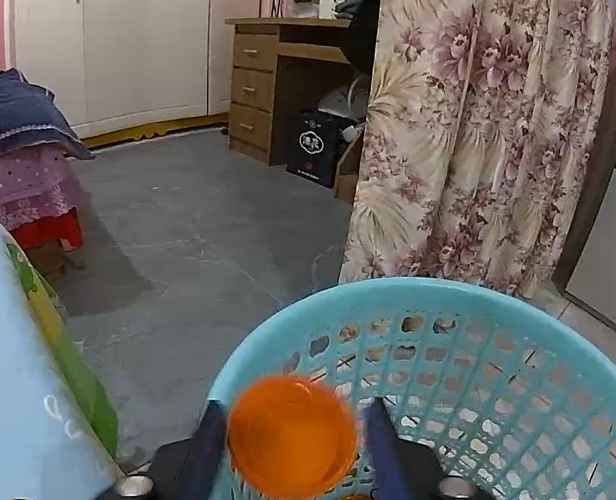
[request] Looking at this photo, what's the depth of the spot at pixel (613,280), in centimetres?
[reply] Around 108.1 centimetres
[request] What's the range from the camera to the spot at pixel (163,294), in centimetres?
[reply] Around 103.9 centimetres
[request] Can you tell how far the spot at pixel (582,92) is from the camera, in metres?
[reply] Around 0.782 metres
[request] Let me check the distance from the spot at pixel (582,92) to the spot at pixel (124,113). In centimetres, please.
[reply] Around 227.6 centimetres
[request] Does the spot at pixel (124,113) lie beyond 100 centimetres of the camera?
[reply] Yes
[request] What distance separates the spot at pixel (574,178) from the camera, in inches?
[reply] Around 35.9 inches
